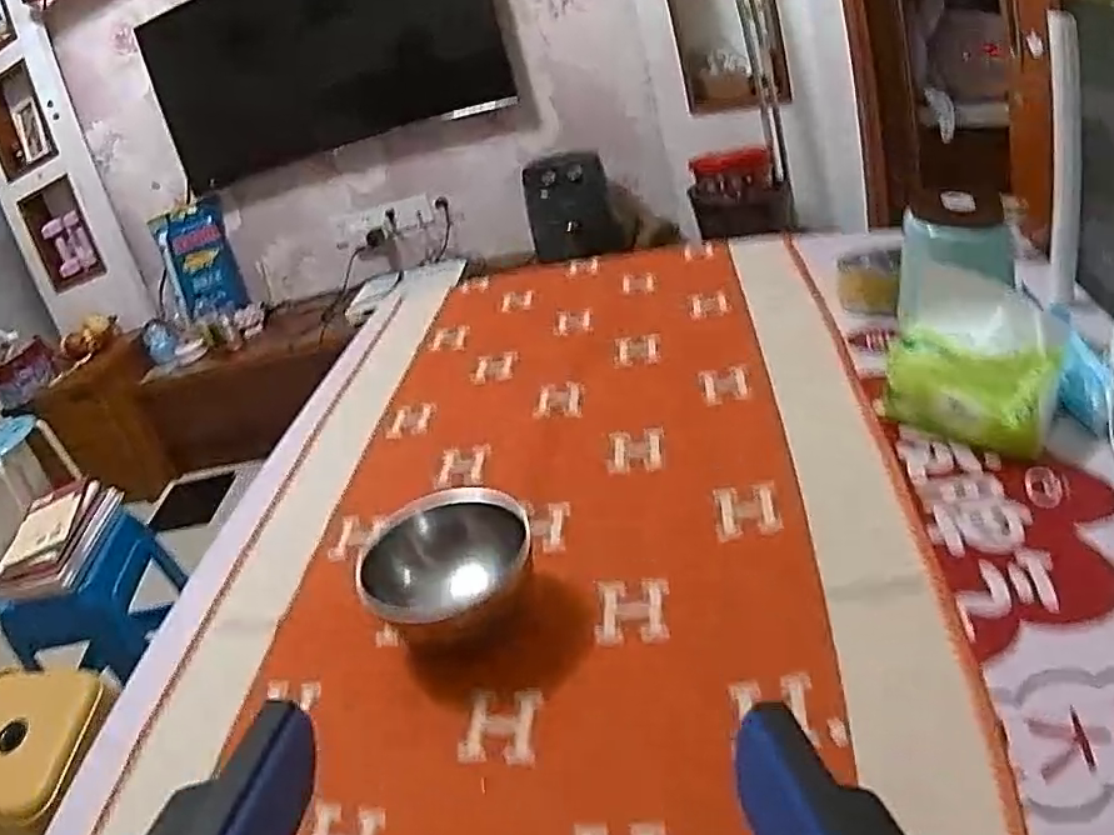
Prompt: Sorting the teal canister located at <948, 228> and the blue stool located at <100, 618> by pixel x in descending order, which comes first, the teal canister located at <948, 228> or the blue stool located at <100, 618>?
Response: The teal canister

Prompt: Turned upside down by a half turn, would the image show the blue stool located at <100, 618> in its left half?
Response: No

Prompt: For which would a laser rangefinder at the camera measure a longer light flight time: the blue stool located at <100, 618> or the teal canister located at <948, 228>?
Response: The blue stool

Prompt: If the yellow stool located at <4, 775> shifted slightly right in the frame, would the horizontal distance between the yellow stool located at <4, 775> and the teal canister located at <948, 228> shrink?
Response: Yes

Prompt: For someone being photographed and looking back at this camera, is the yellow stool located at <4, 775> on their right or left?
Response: Right

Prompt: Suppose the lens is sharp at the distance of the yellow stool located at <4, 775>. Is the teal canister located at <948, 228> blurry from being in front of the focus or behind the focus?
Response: In front of the focus

